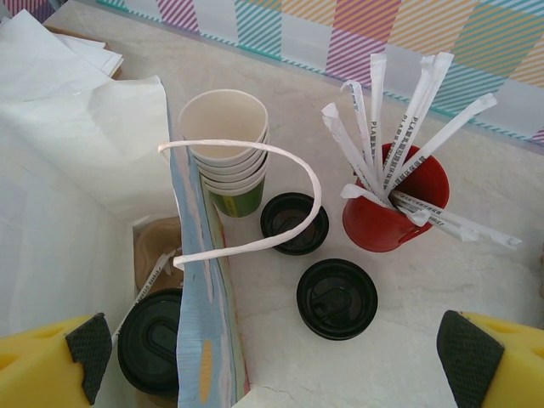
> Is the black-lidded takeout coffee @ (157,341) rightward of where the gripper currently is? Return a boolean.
false
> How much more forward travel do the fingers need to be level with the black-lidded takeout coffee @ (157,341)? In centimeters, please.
13.7
